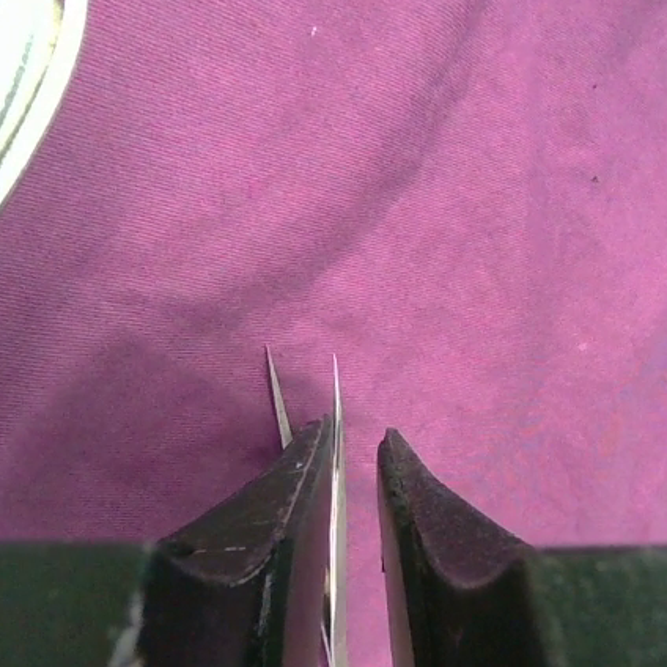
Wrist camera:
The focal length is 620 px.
Relative to where the hand is now, is the large purple cloth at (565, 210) left or right?
=> right
Still short of the large purple cloth after the jaws advance 5cm straight ahead?
=> yes
